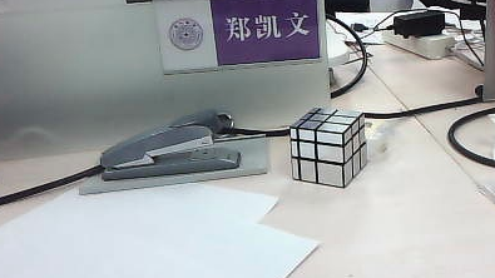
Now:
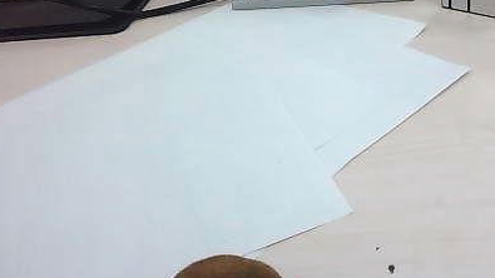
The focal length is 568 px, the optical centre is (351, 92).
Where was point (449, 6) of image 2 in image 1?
[299, 178]
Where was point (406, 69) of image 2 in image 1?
[260, 248]
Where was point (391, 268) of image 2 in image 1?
out of view
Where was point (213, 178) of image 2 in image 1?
out of view
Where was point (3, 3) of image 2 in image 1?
out of view
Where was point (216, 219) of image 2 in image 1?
out of view
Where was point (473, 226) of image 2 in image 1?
out of view
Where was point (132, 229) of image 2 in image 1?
out of view
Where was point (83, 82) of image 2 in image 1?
out of view
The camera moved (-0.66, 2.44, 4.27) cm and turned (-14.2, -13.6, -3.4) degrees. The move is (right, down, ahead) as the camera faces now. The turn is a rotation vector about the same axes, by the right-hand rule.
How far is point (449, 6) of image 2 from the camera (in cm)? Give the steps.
Same point in image 1: (299, 178)
Lens distortion: small
Corrected for the turn = (299, 178) rotated by (14.2, 13.6, 3.4) degrees = (434, 37)
Parallax in y = 37 - 6 = 31 px
Pixels from centre = 37 - 92 = -55 px
Depth = (focal length × move down - pixels from centre × move ahead) / parallax = (568 × 2.44 - (-55) × 4.27) / 31 = (1385.92 - (-234.85)) / 31 = 1620.77 / 31 = 52.3 cm
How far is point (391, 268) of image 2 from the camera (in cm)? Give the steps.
Same point in image 1: out of view, so can't triangulate
Estimated depth ≈ 27.7 cm
